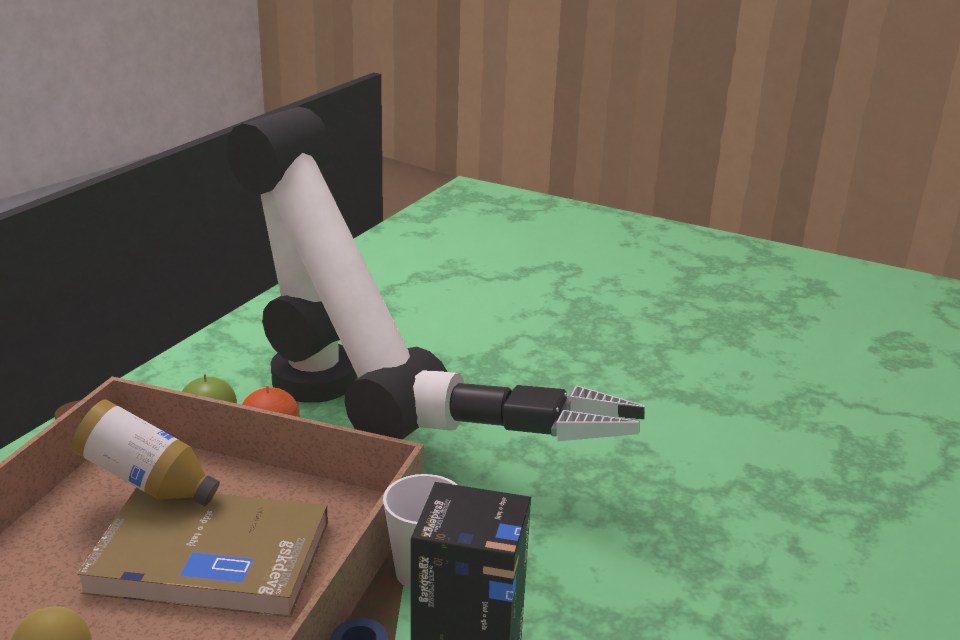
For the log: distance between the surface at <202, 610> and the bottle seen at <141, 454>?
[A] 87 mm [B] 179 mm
B
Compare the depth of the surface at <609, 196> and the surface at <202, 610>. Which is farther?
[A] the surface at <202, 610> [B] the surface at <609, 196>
B
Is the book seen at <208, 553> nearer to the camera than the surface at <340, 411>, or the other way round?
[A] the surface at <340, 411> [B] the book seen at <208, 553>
B
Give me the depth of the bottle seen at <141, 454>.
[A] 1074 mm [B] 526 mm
A
